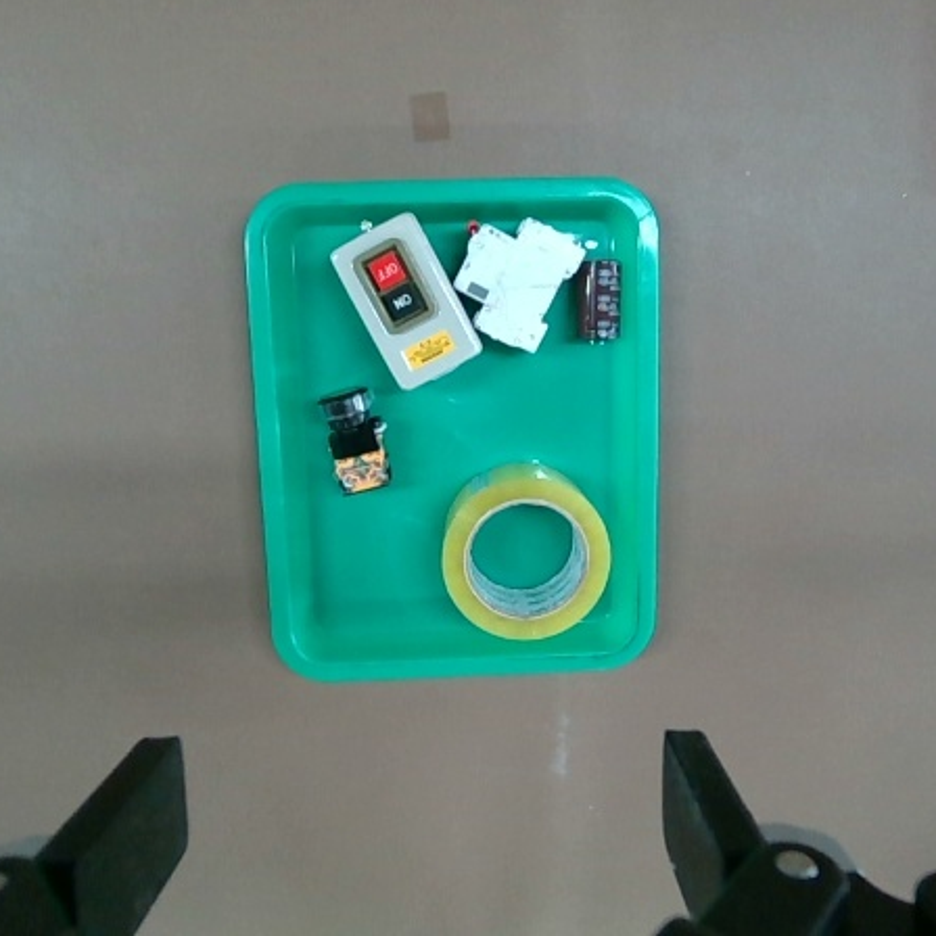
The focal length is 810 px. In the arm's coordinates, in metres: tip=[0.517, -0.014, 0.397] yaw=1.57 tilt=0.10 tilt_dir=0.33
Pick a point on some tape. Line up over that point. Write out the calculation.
Tape: at (517, 613)
Going straight down, the gripper lands at: (444, 429)
Offset right in the picture ≈ 0.045 m
Offset up in the picture ≈ -0.119 m
Picture right, in the arm's axes = (cos(yaw), sin(yaw)) = (cos(1.57), sin(1.57)) = (0.001, 1.000)
Picture up, in the arm's axes = (-sin(yaw), cos(yaw)) = (-1.000, 0.001)
Move = offset right × picture right + offset up × picture up = 0.045 × (0.001, 1.000) + (-0.119) × (-1.000, 0.001) = (0.119, 0.045) m
Goal = tip + move = (0.517, -0.014) + (0.119, 0.045) = (0.636, 0.031) m
Distance to move = √(0.119² + 0.045²) = 0.127 m
Lined up before the move (within 0.02 m)? 0.127 ≥ 0.02, so no
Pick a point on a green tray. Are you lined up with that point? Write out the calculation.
Green tray: at (362, 611)
Going straight down, the gripper lands at: (444, 429)
Offset right in the picture ≈ -0.063 m
Offset up in the picture ≈ -0.130 m
Picture right, in the arm's axes = (cos(yaw), sin(yaw)) = (cos(1.57), sin(1.57)) = (0.001, 1.000)
Picture up, in the arm's axes = (-sin(yaw), cos(yaw)) = (-1.000, 0.001)
Move = offset right × picture right + offset up × picture up = -0.063 × (0.001, 1.000) + (-0.130) × (-1.000, 0.001) = (0.130, -0.063) m
Goal = tip + move = (0.517, -0.014) + (0.130, -0.063) = (0.647, -0.077) m
Distance to move = √(0.130² + (-0.063)²) = 0.144 m
Lined up (within 0.02 m)? 0.144 ≥ 0.02, so no
